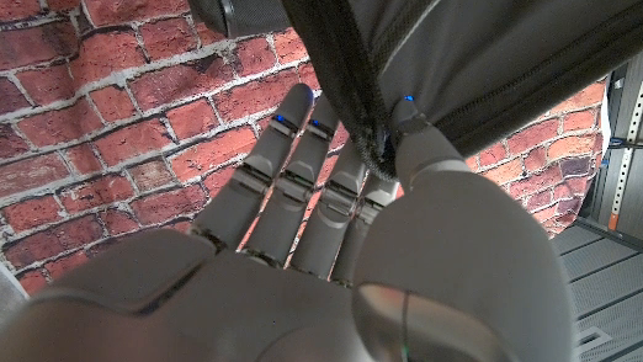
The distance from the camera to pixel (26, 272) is 66.0 centimetres.
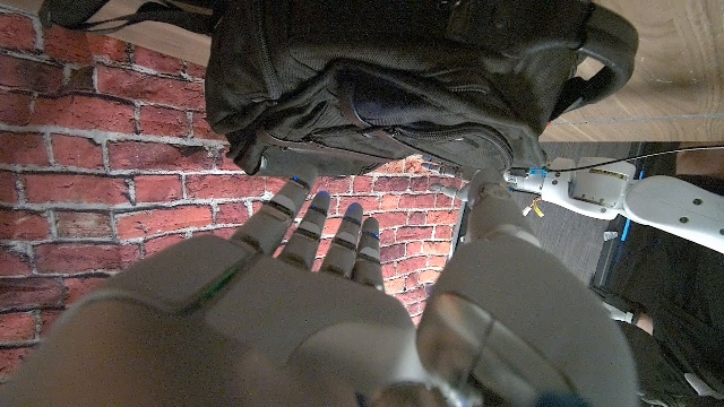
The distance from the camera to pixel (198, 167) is 62.2 centimetres.
